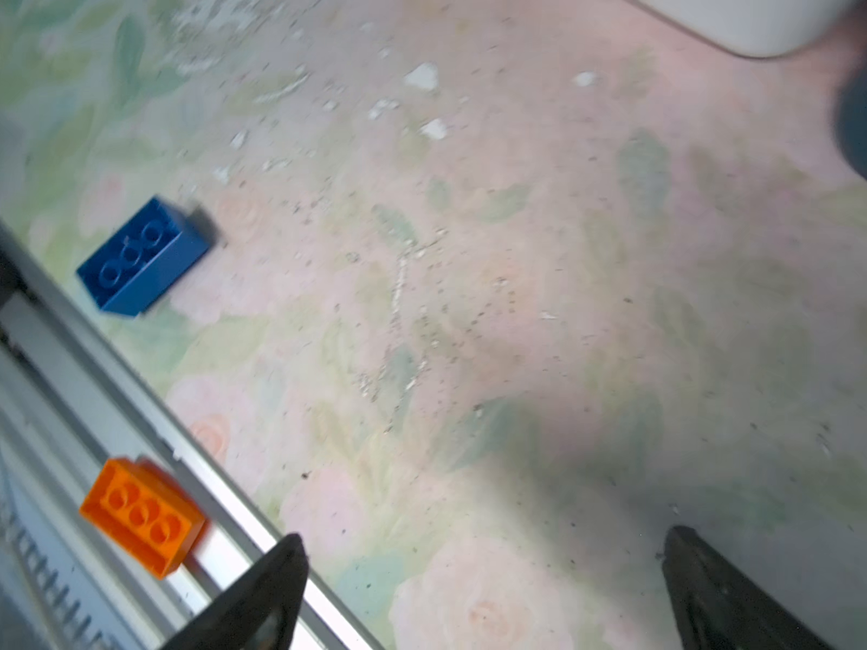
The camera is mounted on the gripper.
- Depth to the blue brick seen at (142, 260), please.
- 21.5 cm.
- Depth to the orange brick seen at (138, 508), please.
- 20.7 cm.
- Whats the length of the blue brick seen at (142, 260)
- About 6.9 cm.
